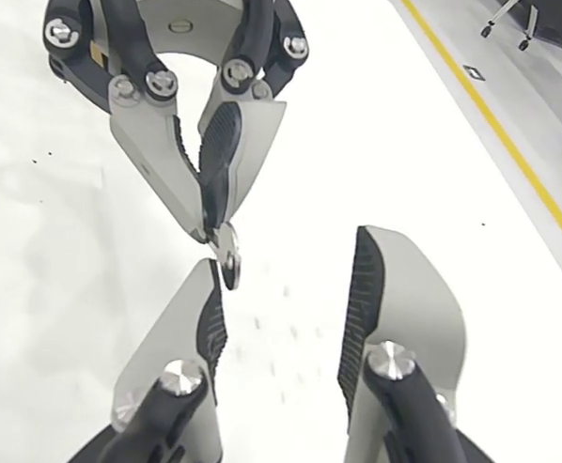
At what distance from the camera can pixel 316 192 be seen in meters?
0.372

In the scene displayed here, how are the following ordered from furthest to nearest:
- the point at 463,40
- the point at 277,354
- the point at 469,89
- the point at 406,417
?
the point at 463,40
the point at 469,89
the point at 277,354
the point at 406,417

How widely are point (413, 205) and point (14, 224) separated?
0.317 m

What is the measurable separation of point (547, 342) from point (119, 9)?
392mm

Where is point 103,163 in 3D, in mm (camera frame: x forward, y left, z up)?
(311, 124, 49)

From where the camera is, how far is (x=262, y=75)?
0.512 ft

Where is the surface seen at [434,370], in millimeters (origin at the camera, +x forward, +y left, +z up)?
(85, -30, -27)

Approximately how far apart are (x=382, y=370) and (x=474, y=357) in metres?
0.285

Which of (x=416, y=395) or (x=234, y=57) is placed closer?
(x=416, y=395)

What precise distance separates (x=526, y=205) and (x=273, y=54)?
2.155 meters

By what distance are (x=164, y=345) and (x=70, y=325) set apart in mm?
170

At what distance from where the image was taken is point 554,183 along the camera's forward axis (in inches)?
87.54

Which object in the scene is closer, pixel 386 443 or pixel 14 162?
pixel 386 443

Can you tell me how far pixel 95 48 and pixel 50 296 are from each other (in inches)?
6.29

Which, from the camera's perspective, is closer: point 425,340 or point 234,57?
point 425,340

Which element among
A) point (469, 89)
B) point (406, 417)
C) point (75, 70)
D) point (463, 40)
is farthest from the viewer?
point (463, 40)

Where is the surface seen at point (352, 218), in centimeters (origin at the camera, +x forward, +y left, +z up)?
(36.9, -5.9, 1.2)

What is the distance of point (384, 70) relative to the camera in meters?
0.536

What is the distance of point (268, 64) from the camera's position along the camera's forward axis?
158 millimetres

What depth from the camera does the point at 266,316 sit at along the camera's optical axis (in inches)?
11.24

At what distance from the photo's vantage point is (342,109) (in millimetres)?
458

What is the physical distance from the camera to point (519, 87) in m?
2.796

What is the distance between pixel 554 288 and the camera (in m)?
0.413
